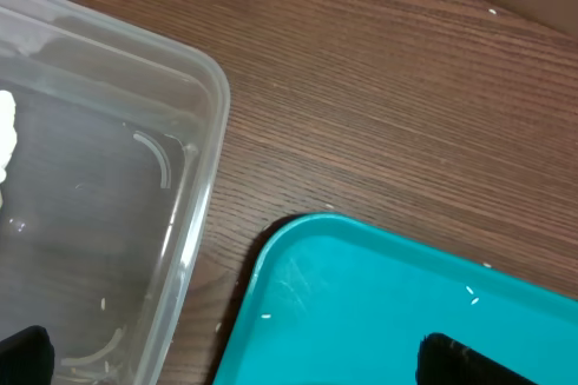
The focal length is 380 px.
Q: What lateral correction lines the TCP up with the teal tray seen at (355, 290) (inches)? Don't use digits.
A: Three inches right
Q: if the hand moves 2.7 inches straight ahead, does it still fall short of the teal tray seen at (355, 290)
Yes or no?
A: Yes
